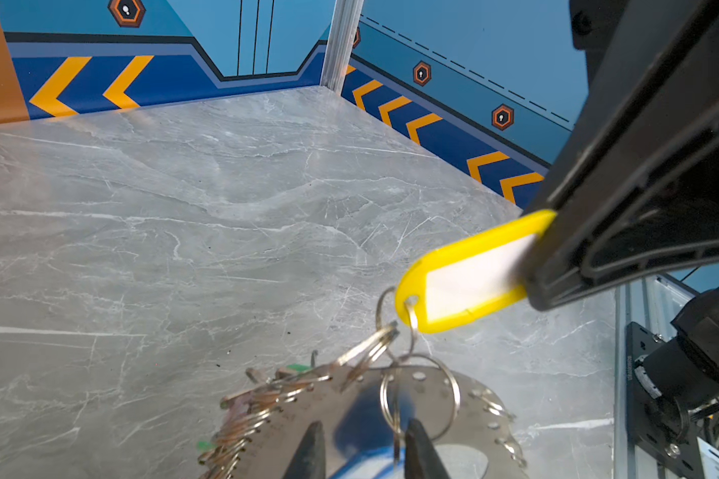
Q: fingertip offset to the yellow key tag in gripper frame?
2.4 cm to the right, 4.5 cm up and 0.5 cm forward from the fingertips.
